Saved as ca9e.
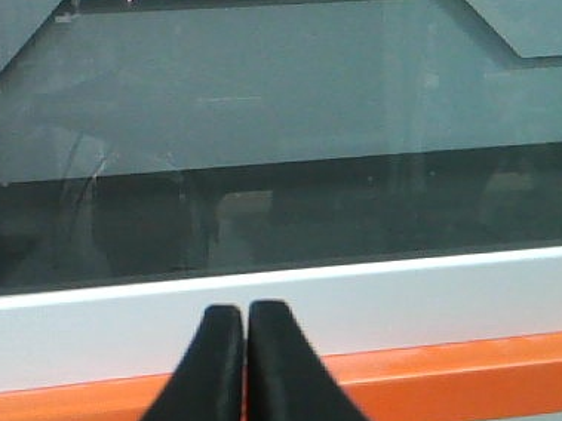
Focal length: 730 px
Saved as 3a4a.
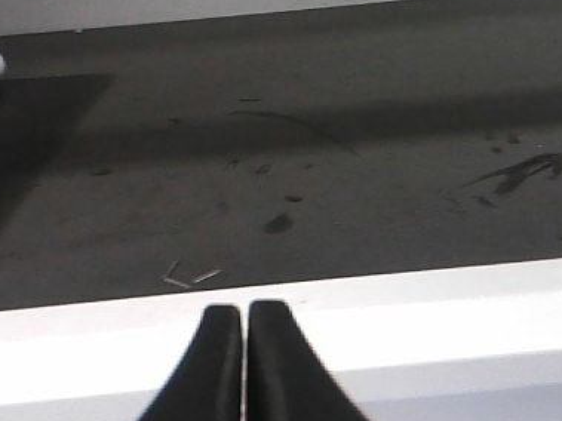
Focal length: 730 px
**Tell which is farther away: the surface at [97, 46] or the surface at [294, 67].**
the surface at [97, 46]

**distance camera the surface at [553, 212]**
18 in

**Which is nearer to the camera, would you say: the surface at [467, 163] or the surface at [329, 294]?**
the surface at [329, 294]

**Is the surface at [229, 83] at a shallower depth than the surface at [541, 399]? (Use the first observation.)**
no

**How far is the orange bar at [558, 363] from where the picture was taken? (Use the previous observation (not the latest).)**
12 in

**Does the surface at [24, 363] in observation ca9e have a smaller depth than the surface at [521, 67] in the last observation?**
yes

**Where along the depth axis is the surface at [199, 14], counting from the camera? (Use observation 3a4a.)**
40 in

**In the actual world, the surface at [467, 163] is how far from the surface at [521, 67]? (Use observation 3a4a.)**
10 in

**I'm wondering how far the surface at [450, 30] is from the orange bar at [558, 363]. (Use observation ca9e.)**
31 in

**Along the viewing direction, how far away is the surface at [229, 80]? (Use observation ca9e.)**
38 in

